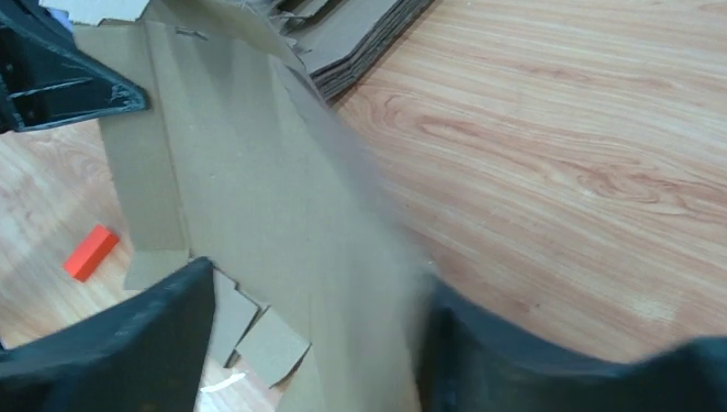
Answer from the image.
Camera-to-point at (112, 411) range?
=> Roughly 7.5 cm.
Depth check: is the point at (208, 315) in front of the point at (14, 210) from the camera's point of view? (Y/N)
=> Y.
Please report how much more distance separates the camera from the point at (444, 11) than from the point at (674, 42).
=> Roughly 9.7 cm.
The point at (695, 109) — depth?
=> Roughly 32.4 cm.
Along the viewing direction, how far away is the point at (642, 234)?
=> Roughly 28.9 cm.
how far between the point at (674, 42) and the point at (444, 11)
=> Roughly 19.0 cm.
How far is the point at (112, 411) located from the point at (642, 234)?
=> Roughly 29.8 cm.
Straight-line distance, the point at (14, 210) to the point at (208, 315)?
=> Roughly 49.9 cm.
